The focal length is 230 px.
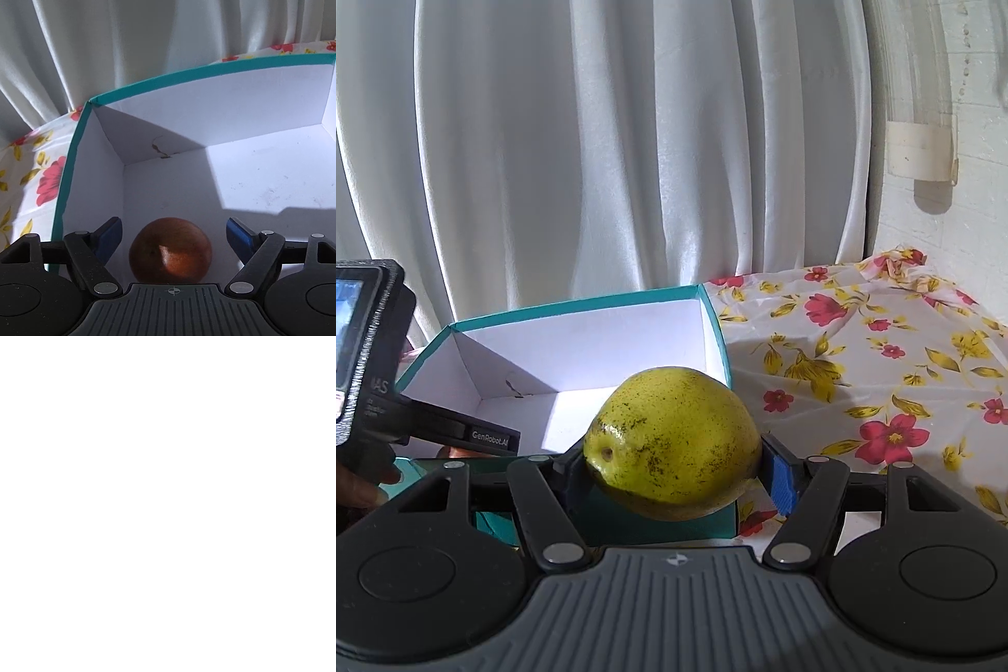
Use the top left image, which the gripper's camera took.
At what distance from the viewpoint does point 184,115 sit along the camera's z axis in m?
0.246

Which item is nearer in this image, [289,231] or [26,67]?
[289,231]

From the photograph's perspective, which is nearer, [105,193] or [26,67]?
[105,193]

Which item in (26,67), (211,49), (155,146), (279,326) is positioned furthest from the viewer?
(211,49)

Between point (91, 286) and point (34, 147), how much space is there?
40.6 centimetres

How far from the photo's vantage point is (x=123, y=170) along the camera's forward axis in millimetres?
293

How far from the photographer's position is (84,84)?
1.219ft

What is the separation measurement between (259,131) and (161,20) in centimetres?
25.3

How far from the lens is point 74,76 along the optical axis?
348 millimetres

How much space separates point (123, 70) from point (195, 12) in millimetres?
168

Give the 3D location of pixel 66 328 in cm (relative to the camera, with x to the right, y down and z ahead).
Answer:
(-2.5, 4.0, 4.2)

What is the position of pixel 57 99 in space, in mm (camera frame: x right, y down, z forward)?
(-205, -126, 379)

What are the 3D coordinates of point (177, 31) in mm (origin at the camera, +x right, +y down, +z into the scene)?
(16, -246, 363)

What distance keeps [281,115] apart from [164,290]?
0.836 feet

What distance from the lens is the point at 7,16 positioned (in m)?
0.230

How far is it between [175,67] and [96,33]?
0.170 m

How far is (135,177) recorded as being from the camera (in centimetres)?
28.4

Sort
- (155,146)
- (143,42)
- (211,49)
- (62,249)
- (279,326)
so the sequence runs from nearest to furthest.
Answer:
(279,326), (62,249), (155,146), (143,42), (211,49)

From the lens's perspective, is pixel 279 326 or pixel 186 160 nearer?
pixel 279 326

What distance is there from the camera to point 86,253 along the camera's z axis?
0.082 metres

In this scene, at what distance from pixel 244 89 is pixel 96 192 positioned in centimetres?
18.1

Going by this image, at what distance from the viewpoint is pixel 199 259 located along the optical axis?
16.4 centimetres

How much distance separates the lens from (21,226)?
10.93 inches
